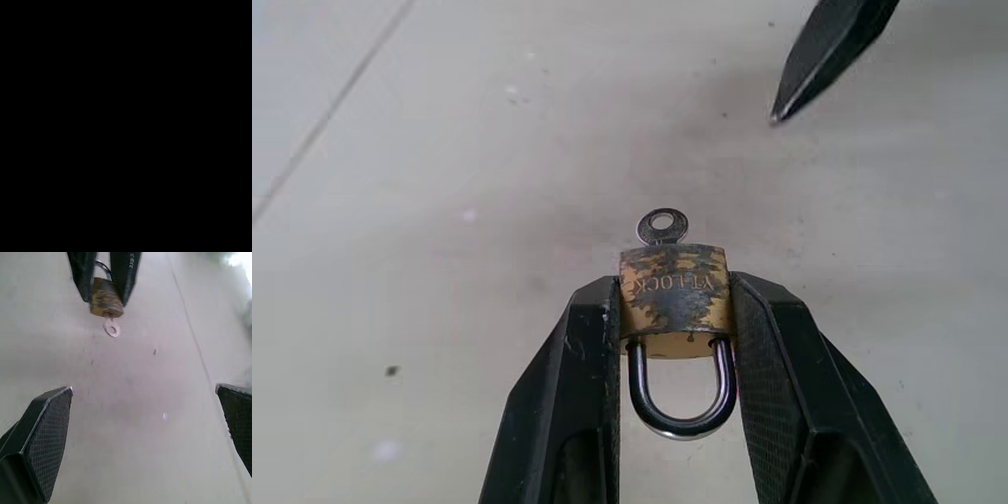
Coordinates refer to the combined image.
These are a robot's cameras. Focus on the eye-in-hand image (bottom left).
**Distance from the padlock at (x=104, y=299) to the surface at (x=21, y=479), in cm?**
10.7

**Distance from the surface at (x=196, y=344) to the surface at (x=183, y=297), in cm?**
9.1

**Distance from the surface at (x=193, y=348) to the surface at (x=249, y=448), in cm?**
23.6

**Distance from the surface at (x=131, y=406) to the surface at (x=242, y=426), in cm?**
12.0

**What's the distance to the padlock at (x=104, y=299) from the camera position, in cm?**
12.9

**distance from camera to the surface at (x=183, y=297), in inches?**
13.5

